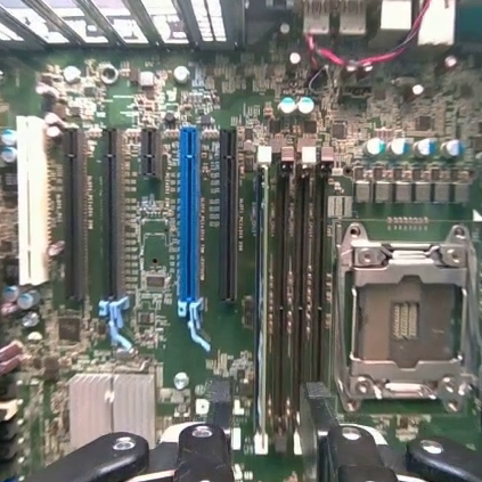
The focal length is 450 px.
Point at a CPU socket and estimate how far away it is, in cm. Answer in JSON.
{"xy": [402, 348], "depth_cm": 24.3}
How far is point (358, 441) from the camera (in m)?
0.101
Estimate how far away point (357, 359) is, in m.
0.242
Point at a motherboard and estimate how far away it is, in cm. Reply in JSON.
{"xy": [266, 219], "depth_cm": 23.4}
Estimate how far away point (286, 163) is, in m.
0.225
